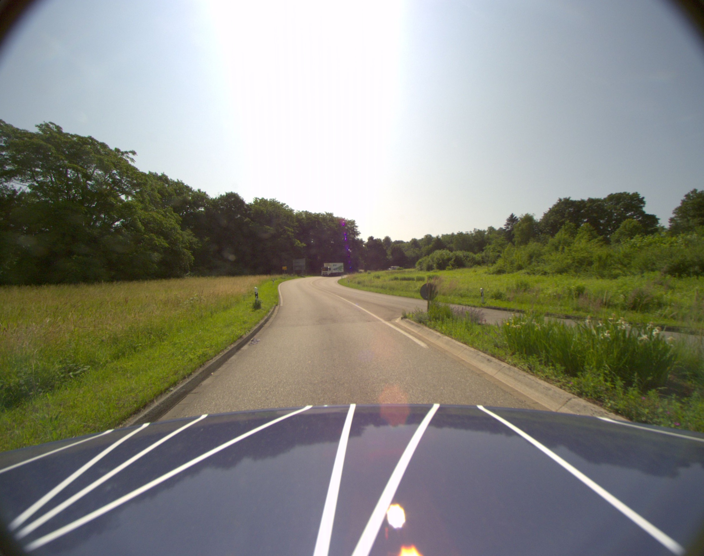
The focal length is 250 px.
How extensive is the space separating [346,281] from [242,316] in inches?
1335

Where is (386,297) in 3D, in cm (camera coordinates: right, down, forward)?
(273, 138, 2045)

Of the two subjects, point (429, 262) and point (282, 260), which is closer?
point (429, 262)

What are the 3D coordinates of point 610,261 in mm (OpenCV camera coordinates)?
(21481, -1577, 20667)

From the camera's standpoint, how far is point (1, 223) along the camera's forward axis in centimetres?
2555

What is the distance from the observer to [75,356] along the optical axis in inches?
159

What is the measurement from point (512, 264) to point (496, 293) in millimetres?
17167

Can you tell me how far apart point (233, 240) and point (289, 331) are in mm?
61414

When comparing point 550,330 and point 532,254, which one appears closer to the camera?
point 550,330

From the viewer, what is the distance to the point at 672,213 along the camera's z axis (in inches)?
2419

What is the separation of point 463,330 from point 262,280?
106 ft

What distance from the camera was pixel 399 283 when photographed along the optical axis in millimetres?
26545

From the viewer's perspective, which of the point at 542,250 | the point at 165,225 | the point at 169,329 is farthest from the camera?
the point at 165,225

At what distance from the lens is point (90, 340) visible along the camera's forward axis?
15.3 ft

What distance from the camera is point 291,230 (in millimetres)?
68725

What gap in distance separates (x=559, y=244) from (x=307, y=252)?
209 feet

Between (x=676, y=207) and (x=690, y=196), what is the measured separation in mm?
3441

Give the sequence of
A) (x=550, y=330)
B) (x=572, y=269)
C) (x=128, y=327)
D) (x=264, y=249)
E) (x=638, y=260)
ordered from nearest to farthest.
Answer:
(x=550, y=330), (x=128, y=327), (x=638, y=260), (x=572, y=269), (x=264, y=249)

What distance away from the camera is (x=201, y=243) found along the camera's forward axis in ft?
179

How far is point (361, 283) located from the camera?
35432mm

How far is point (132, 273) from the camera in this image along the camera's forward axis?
103ft

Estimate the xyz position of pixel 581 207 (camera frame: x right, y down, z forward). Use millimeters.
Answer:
(63866, -20618, 69235)

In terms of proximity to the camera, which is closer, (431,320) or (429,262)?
(431,320)
